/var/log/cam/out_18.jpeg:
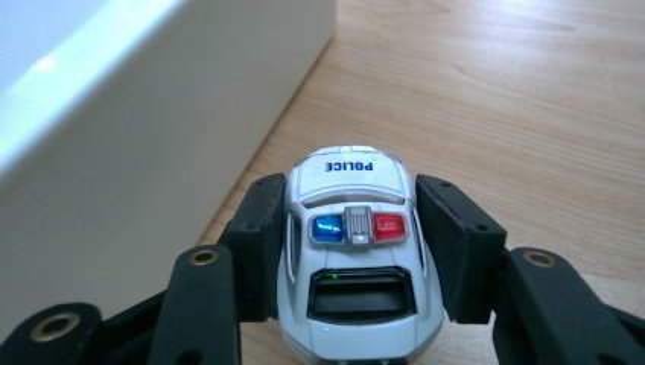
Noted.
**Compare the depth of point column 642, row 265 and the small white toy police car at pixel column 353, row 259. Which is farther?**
point column 642, row 265

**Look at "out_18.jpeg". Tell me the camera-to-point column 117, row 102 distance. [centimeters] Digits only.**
8.6

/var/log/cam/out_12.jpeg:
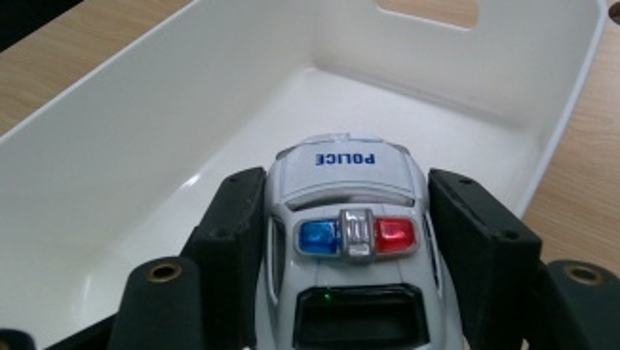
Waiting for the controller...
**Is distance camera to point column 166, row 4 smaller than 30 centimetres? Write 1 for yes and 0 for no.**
0

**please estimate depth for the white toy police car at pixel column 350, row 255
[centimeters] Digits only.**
7.6

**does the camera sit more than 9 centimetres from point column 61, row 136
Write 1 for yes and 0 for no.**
1

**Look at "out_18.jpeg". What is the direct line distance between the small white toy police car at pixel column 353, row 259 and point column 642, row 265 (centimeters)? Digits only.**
13.0

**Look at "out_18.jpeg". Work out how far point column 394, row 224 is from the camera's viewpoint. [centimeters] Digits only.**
7.8

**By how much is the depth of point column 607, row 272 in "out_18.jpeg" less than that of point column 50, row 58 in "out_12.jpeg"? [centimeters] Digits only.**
29.5

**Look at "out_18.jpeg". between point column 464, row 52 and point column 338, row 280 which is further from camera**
point column 464, row 52

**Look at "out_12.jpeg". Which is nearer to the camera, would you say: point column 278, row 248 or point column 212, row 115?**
point column 278, row 248

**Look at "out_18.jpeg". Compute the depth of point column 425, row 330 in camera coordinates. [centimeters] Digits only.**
7.0

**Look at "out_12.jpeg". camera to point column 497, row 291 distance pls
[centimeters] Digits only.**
7.1

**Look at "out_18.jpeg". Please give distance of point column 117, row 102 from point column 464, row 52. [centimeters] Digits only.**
18.4

